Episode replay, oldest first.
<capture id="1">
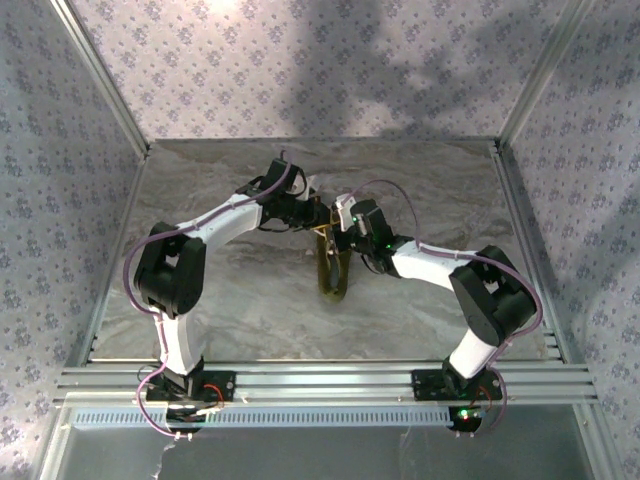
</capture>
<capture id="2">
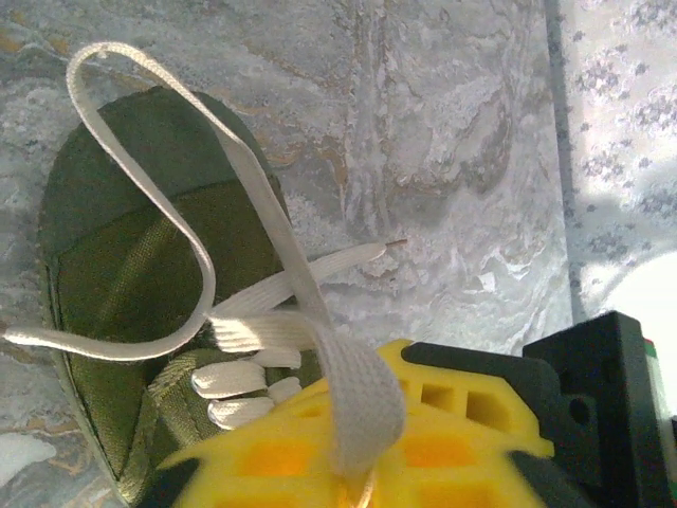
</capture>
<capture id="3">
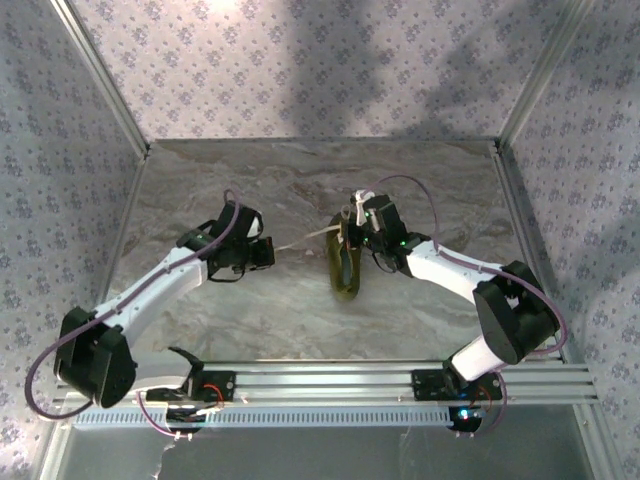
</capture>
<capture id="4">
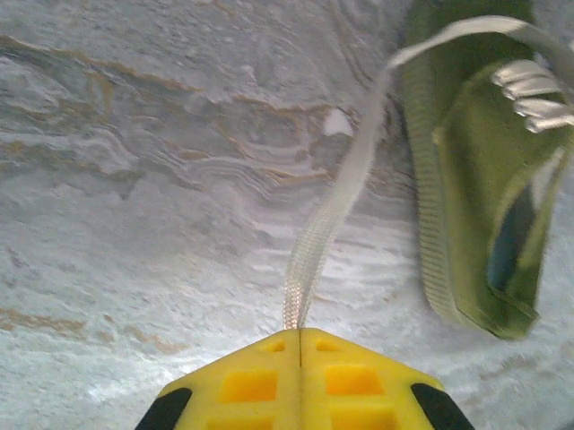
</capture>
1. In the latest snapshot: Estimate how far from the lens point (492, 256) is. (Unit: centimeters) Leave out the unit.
23
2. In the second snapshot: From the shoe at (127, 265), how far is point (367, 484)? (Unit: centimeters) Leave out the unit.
11
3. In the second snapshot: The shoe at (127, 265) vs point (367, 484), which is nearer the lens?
point (367, 484)
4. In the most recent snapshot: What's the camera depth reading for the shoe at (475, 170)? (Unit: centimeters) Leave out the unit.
22
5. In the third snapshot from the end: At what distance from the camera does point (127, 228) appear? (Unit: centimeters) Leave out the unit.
13
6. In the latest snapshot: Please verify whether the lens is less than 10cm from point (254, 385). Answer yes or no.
Yes
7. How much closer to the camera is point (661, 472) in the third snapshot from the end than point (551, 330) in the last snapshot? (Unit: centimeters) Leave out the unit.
23
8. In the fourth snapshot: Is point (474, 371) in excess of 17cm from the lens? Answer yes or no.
Yes
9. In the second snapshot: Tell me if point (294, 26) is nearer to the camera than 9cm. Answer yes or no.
No
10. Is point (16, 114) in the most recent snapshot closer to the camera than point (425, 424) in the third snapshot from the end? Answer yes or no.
No
